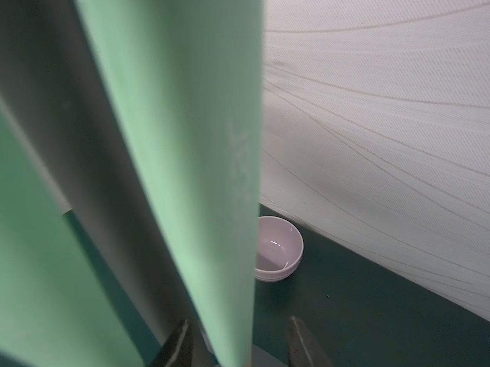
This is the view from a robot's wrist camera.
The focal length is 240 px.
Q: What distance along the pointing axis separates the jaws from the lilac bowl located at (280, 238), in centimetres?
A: ~31.6 centimetres.
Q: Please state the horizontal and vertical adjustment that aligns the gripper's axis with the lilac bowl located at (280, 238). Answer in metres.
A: Right by 0.086 metres and down by 0.180 metres.
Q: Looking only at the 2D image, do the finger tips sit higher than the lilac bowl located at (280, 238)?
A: No.
